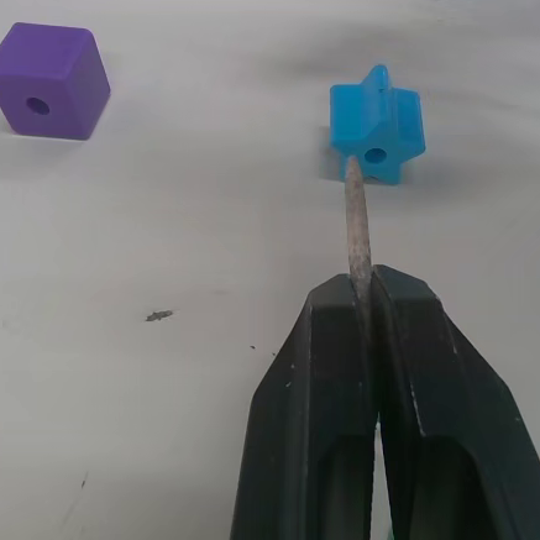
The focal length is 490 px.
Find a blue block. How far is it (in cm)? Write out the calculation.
Position in the image: (375, 116)
Opposite edges: (377, 66), (377, 178)
Span in pixels = 178 − 66 = 112 px
True span ≈ 3.8 cm
Depth = focal length × true span / span in pixels = 490 × 3.8 / 112 = 16.6 cm
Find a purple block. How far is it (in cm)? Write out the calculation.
Position in the image: (45, 77)
Opposite edges: (41, 135), (50, 26)
Span in pixels = √((50 − 41)² + (135 − 26)²) = 109 px
True span ≈ 3.8 cm
Depth = focal length × true span / span in pixels = 490 × 3.8 / 109 = 17.1 cm
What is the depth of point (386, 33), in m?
0.236
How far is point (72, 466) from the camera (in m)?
0.115
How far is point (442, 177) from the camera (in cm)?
18.0
